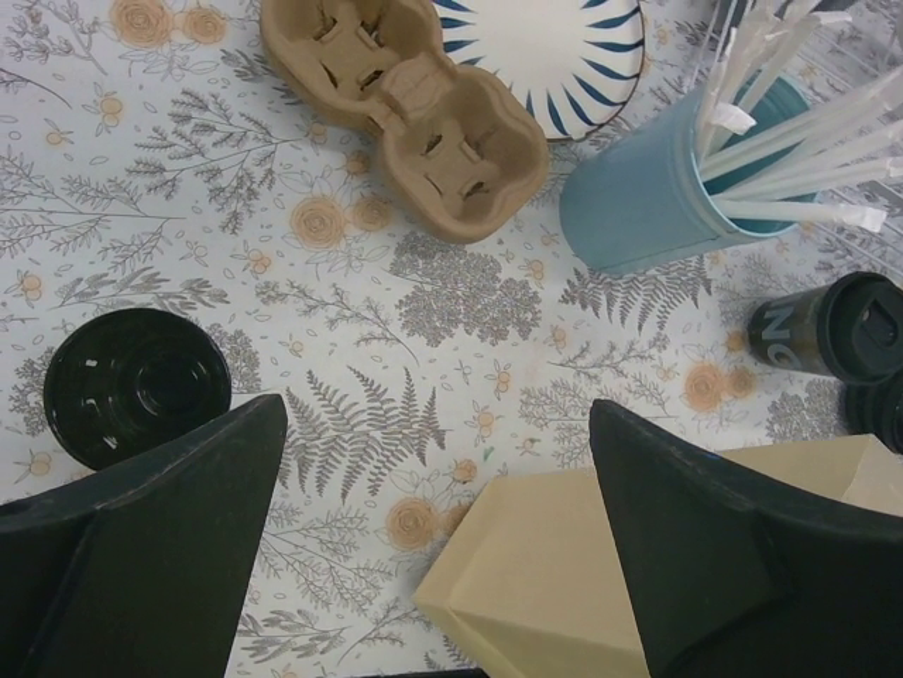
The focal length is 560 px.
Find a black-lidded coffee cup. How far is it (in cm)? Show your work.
Location: (838, 331)
Endpoints: (825, 287), (825, 375)
Size in the image = 375 - 287 = 88 px
Actual size ≈ 7.0 cm
Depth = focal length * actual size / size in the image = 560 * 7.0 / 88 = 44.5 cm
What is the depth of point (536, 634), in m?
0.26
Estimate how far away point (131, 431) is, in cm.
32.4
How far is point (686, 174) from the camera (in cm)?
32.5
